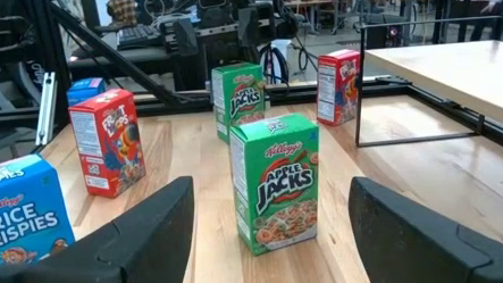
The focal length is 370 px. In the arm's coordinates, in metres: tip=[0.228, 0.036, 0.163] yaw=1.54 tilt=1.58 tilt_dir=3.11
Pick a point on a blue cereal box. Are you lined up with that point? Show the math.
Blue cereal box: pixel (3, 208)
Where the gripper would land if lowered vertically: below the picture
Offset right in the picture: about -0.189 m
Offset up in the picture: about 0.132 m
Picture right, in the arm's axes = (cos(yaw), sin(yaw)) = (cos(1.54), sin(1.54)) = (0.031, 1.000)
Picture up, in the arm's axes = (-sin(yaw), cos(yaw)) = (-1.000, 0.031)
Move = offset right * picture right + offset up * picture up = -0.189 * (0.031, 1.000) + 0.132 * (-1.000, 0.031) = (-0.138, -0.185) m
Goal = tip + move = (0.228, 0.036) + (-0.138, -0.185) = (0.090, -0.149) m
Length of the move = sqrt((-0.138)^2 + (-0.185)^2) = 0.231 m
Lined up (within 0.02 m)? 0.231 >= 0.02, so no
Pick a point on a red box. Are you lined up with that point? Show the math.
Red box: pixel (105, 126)
Where the gripper would land if lowered vertically: below the picture
Offset right in the picture: about -0.180 m
Offset up in the picture: about 0.319 m
Picture right, in the arm's axes = (cos(yaw), sin(yaw)) = (cos(1.54), sin(1.54)) = (0.031, 1.000)
Picture up, in the arm's axes = (-sin(yaw), cos(yaw)) = (-1.000, 0.031)
Move = offset right * picture right + offset up * picture up = -0.180 * (0.031, 1.000) + 0.319 * (-1.000, 0.031) = (-0.325, -0.170) m
Goal = tip + move = (0.228, 0.036) + (-0.325, -0.170) = (-0.097, -0.134) m
Length of the move = sqrt((-0.325)^2 + (-0.170)^2) = 0.367 m
Lined up (within 0.02 m)? 0.367 >= 0.02, so no
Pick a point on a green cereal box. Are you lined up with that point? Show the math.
Green cereal box: pixel (274, 143)
Where the gripper would land if lowered vertically: below the picture
Offset right in the picture: about 0.013 m
Offset up in the picture: about 0.197 m
Picture right, in the arm's axes = (cos(yaw), sin(yaw)) = (cos(1.54), sin(1.54)) = (0.031, 1.000)
Picture up, in the arm's axes = (-sin(yaw), cos(yaw)) = (-1.000, 0.031)
Move = offset right * picture right + offset up * picture up = 0.013 * (0.031, 1.000) + 0.197 * (-1.000, 0.031) = (-0.197, 0.019) m
Goal = tip + move = (0.228, 0.036) + (-0.197, 0.019) = (0.031, 0.055) m
Length of the move = sqrt((-0.197)^2 + 0.019^2) = 0.198 m
Lined up (within 0.02 m)? 0.198 >= 0.02, so no
